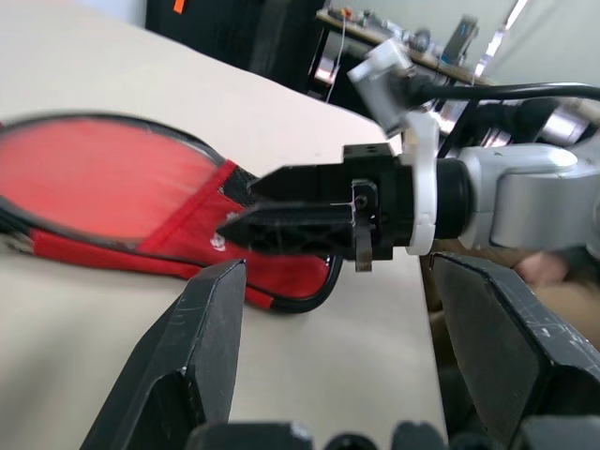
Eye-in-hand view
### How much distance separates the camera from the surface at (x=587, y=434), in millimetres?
Looking through the camera, the surface at (x=587, y=434) is about 49 millimeters away.

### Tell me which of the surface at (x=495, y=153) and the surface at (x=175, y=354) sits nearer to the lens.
Depth-wise, of the surface at (x=495, y=153) and the surface at (x=175, y=354), the nearer is the surface at (x=175, y=354).

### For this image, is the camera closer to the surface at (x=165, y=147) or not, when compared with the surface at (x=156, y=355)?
No.

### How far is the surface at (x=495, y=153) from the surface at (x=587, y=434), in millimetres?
Straight-line distance, the surface at (x=495, y=153) to the surface at (x=587, y=434): 177 millimeters.

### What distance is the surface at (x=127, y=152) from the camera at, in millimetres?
From the lens, the surface at (x=127, y=152) is about 303 millimeters away.

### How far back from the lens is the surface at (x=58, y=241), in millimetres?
Relative to the camera, the surface at (x=58, y=241) sits at a depth of 202 millimeters.

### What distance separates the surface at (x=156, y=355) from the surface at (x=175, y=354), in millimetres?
From the surface at (x=156, y=355) to the surface at (x=175, y=354) it is 3 millimeters.

